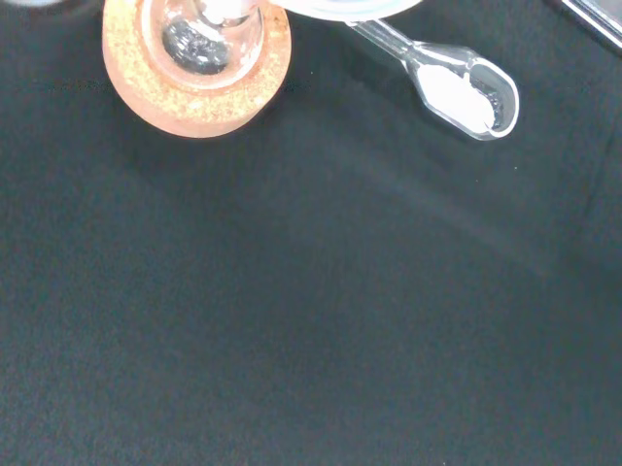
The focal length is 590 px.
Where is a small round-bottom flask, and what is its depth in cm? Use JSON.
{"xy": [195, 65], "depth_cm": 24.9}
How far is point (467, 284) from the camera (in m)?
0.322
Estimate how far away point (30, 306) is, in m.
0.247
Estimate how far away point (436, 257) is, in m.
0.316
